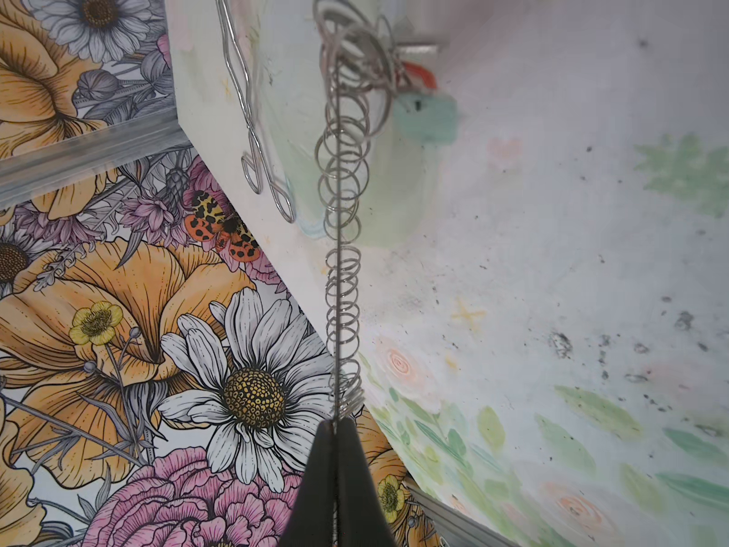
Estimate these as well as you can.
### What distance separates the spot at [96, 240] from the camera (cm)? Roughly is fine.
44cm

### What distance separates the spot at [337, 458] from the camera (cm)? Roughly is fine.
8cm

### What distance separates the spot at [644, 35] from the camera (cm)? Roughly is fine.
11cm

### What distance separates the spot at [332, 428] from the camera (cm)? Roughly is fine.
9cm

